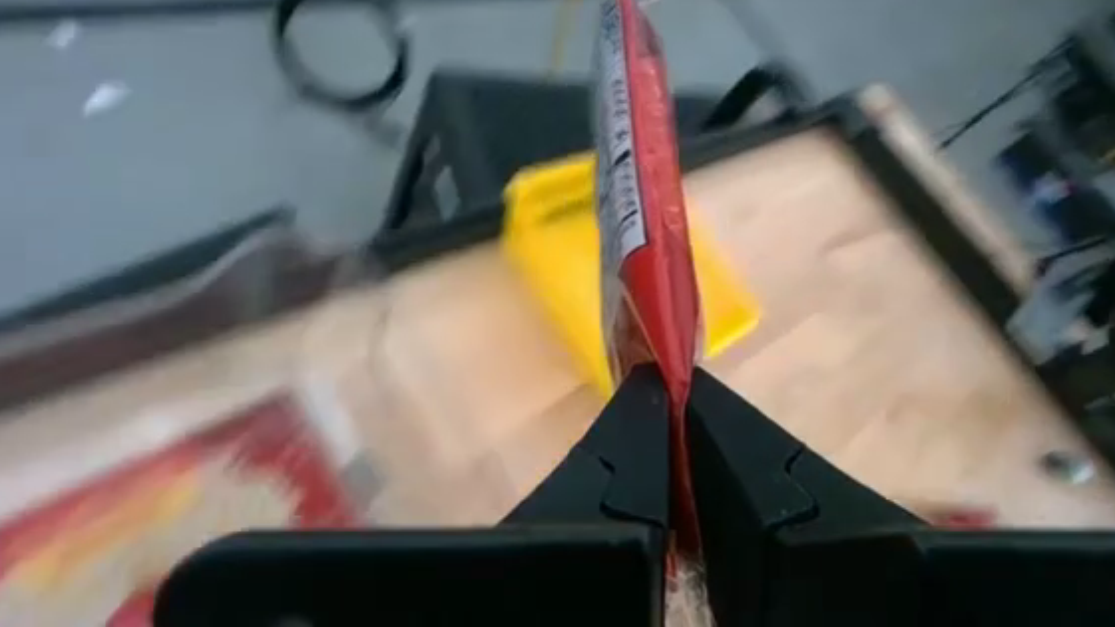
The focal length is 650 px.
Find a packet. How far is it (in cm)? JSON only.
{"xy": [636, 148], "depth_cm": 12.2}
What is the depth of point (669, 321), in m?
0.10
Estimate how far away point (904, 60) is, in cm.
303.9
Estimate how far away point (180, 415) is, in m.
0.30
